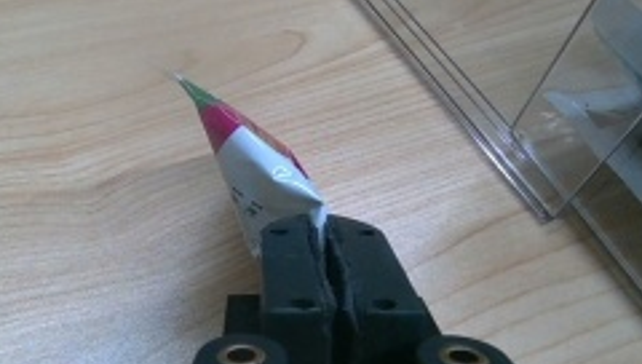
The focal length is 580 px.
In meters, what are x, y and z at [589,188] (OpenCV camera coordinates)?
(0.074, 0.002, 0.169)

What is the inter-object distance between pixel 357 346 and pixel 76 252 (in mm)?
97

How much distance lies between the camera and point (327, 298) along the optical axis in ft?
0.287

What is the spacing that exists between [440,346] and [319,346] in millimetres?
16

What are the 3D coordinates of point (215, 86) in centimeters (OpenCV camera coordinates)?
(-3.5, -3.1, 19.3)

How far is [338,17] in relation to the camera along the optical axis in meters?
0.229

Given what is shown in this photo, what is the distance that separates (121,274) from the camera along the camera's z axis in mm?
145

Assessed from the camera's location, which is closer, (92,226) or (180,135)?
(92,226)

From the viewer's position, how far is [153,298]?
14.2 cm

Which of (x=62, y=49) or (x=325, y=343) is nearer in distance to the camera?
(x=325, y=343)

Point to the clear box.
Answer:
[549, 113]

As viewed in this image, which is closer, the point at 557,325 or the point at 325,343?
the point at 325,343

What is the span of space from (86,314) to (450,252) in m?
0.101

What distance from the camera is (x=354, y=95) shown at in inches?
8.03

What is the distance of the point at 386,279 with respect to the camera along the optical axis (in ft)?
0.288

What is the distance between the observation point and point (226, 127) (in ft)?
0.429

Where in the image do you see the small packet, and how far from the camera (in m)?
(252, 172), 0.128 m

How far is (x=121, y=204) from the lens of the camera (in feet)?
0.518
